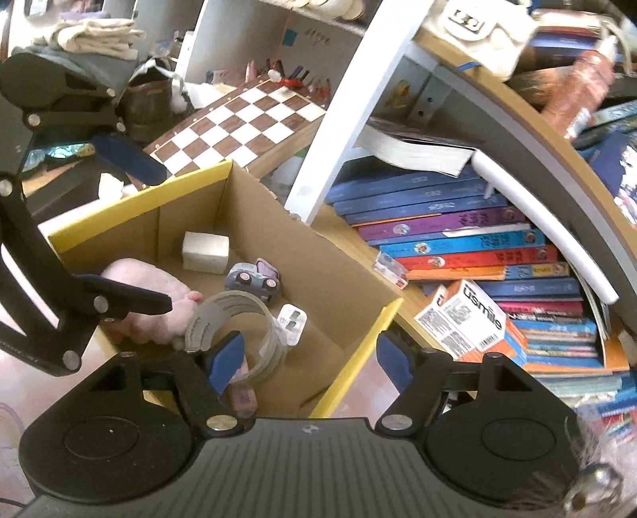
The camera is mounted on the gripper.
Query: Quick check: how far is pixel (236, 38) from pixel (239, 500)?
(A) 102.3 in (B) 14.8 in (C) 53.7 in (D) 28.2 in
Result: (D) 28.2 in
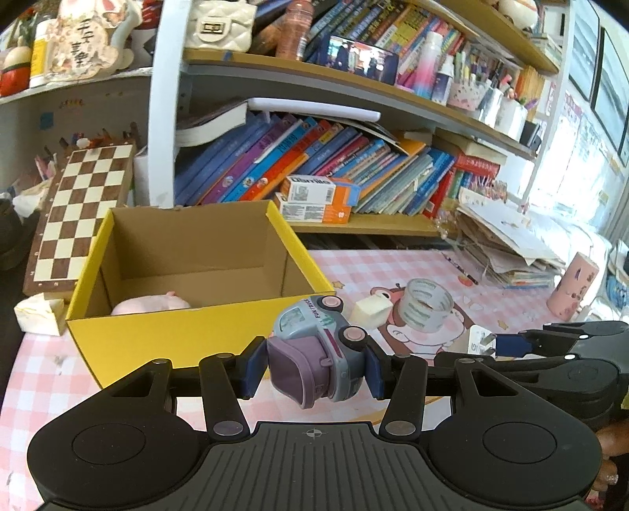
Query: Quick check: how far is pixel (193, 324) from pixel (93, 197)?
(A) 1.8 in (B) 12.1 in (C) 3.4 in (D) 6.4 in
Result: (B) 12.1 in
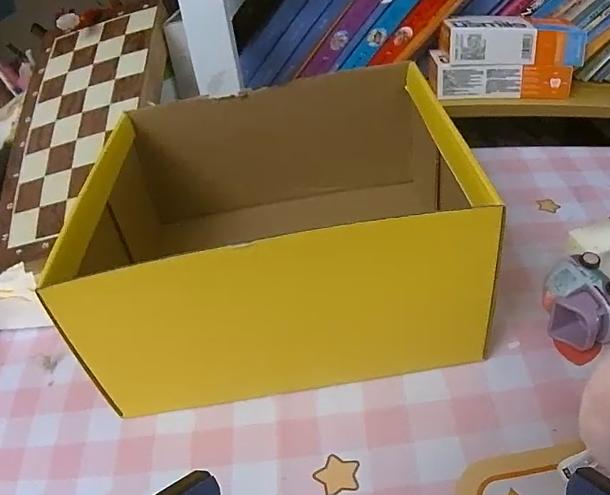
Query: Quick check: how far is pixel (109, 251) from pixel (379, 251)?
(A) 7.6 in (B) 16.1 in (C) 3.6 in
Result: (A) 7.6 in
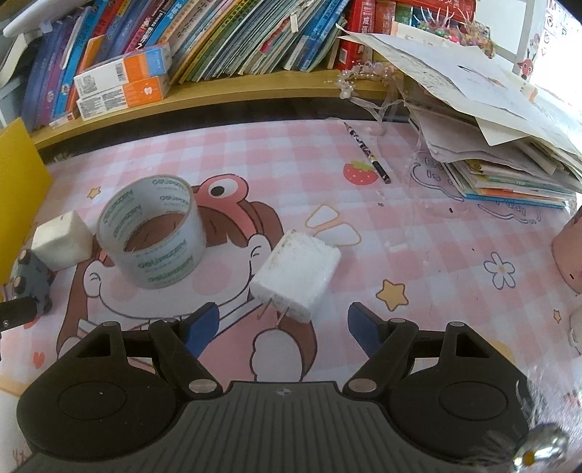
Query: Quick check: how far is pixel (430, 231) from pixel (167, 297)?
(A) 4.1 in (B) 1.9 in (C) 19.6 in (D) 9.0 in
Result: (D) 9.0 in
